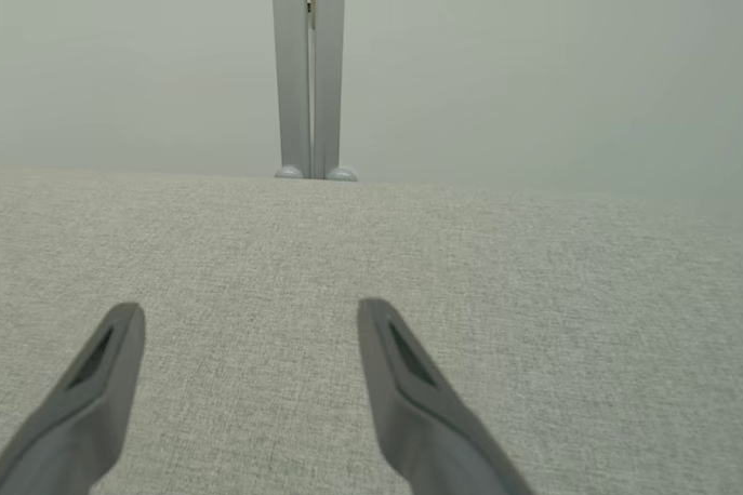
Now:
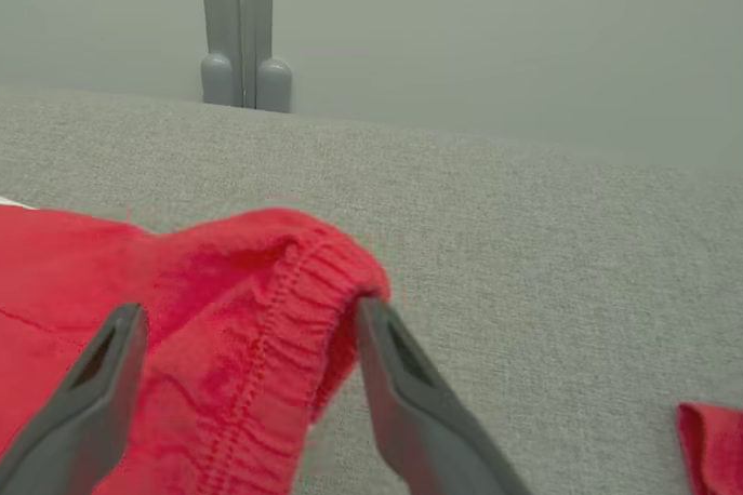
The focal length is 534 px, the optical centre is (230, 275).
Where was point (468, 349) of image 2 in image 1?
[599, 321]
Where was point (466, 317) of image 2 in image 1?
[589, 298]
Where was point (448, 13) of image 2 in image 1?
[498, 119]
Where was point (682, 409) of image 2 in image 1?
out of view
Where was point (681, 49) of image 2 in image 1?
[721, 134]
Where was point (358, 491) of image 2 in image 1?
[524, 427]
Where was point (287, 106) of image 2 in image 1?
hidden
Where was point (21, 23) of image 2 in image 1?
[116, 150]
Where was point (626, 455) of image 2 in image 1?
out of view
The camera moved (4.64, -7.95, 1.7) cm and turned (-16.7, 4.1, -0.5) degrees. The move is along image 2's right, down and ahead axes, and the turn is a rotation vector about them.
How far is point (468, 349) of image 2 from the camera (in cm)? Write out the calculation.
Match in image 1: (599, 321)
Lens distortion: small
Without the rotation = (599, 321) rotated by (16.7, -4.1, 0.5) degrees = (551, 168)
Shift in y = 168 - 349 = -181 px
Pixels from centre = 168 - 275 = -107 px
Depth = (focal length * move down - pixels from centre * move ahead) / shift = (534 * (-7.95) - (-107) * 1.7) / (-181) = (-4245.3 - (-181.9)) / (-181) = -4063.4 / (-181) = 22.4 cm
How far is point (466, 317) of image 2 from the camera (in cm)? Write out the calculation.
Match in image 1: (589, 298)
Lens distortion: small
Without the rotation = (589, 298) rotated by (16.7, -4.1, 0.5) degrees = (546, 145)
Shift in y = 145 - 317 = -172 px
Pixels from centre = 145 - 275 = -130 px
Depth = (focal length * move down - pixels from centre * move ahead) / shift = (534 * (-7.95) - (-130) * 1.7) / (-172) = (-4245.3 - (-221)) / (-172) = -4024.3 / (-172) = 23.4 cm
